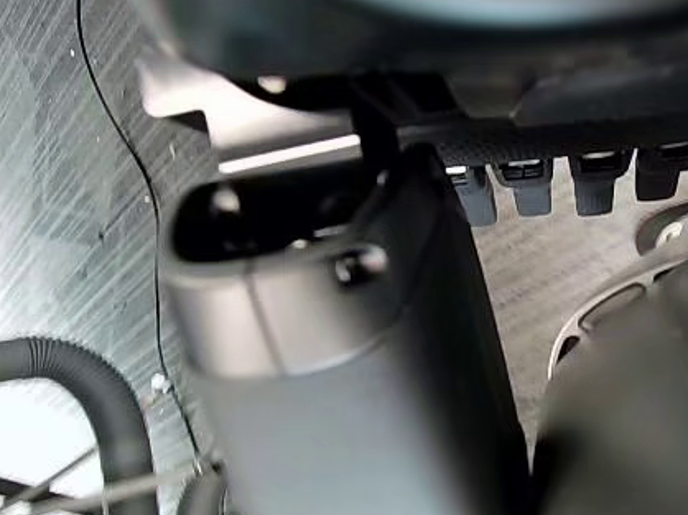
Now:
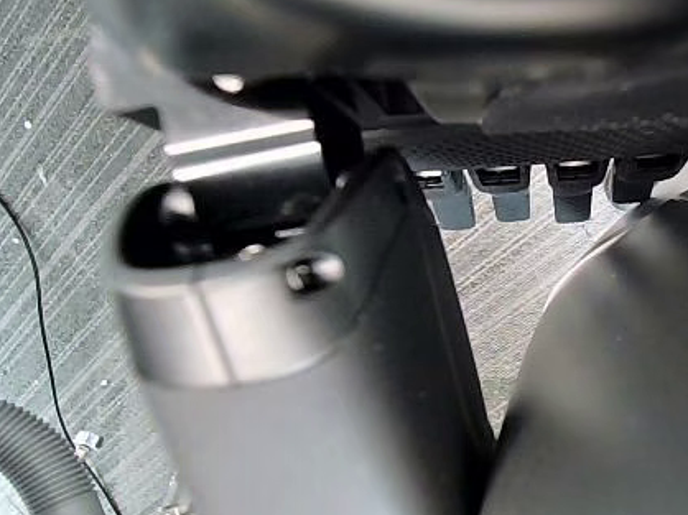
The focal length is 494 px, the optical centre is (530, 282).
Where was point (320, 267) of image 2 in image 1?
moved
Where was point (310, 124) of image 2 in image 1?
moved
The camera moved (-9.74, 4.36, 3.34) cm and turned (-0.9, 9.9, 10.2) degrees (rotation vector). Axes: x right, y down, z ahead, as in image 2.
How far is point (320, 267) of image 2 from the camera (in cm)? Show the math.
Match in image 1: it moved, so can't triangulate
Estimated depth ≈ 4.9 cm
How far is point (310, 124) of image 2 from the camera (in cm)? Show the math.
Match in image 1: it moved, so can't triangulate
Estimated depth ≈ 5.3 cm
